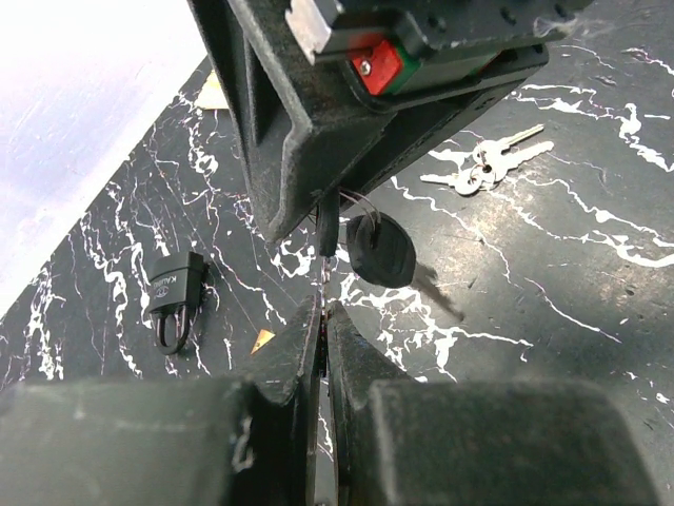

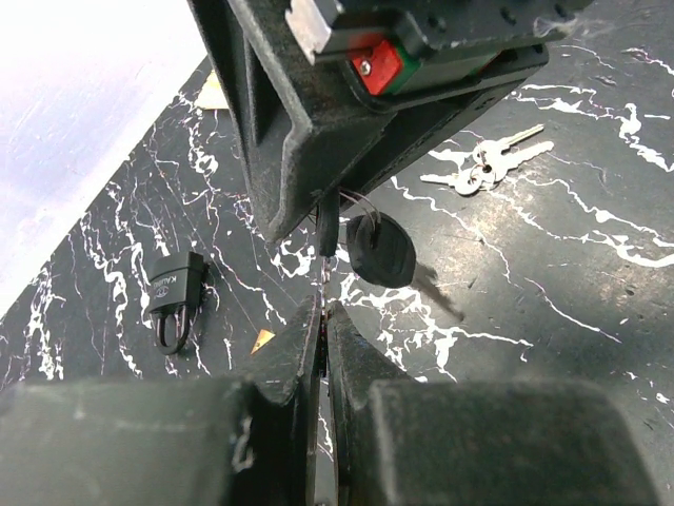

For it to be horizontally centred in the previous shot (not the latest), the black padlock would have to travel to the right.
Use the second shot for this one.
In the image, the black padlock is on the left.
